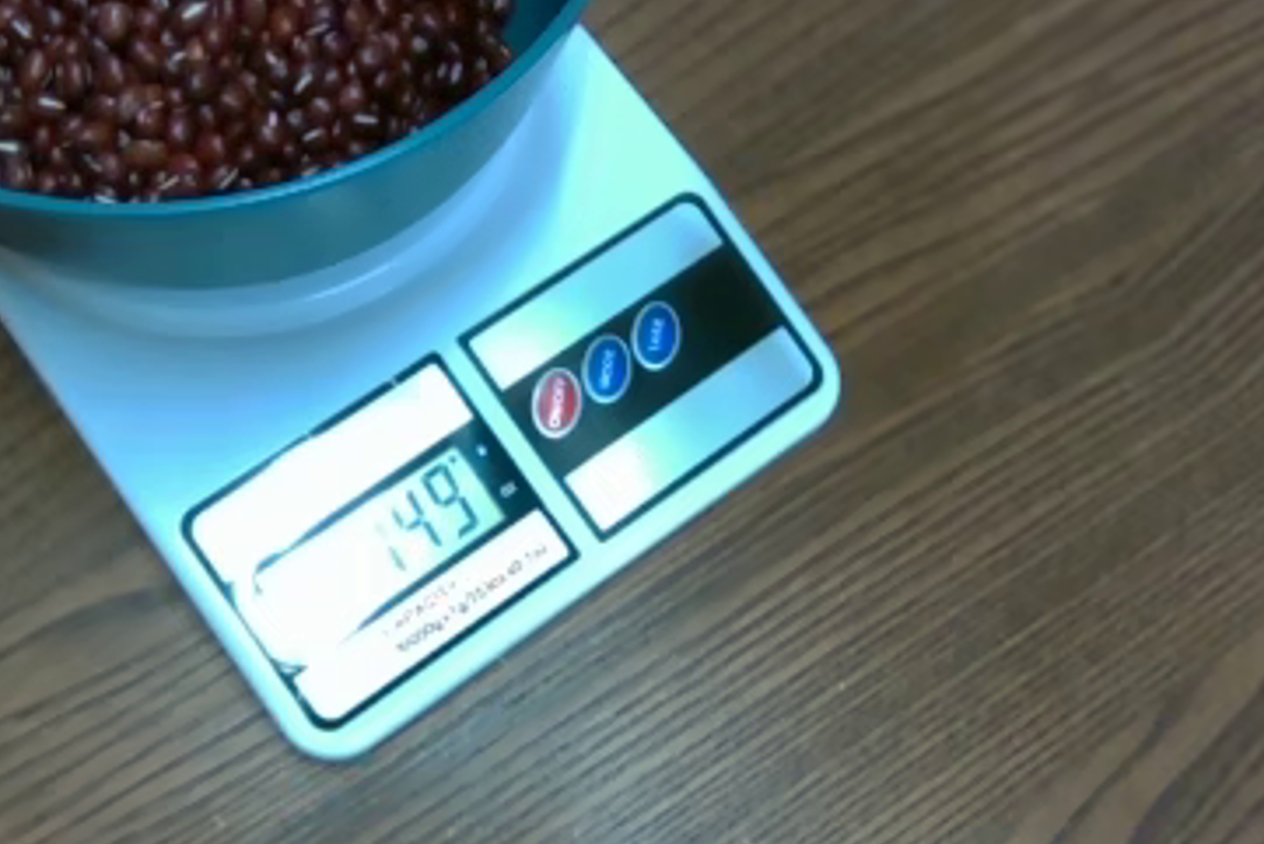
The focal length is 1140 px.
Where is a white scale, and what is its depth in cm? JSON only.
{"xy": [407, 436], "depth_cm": 24.9}
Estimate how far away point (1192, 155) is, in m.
0.303
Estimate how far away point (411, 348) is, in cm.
25.2
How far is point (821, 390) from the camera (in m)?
0.264
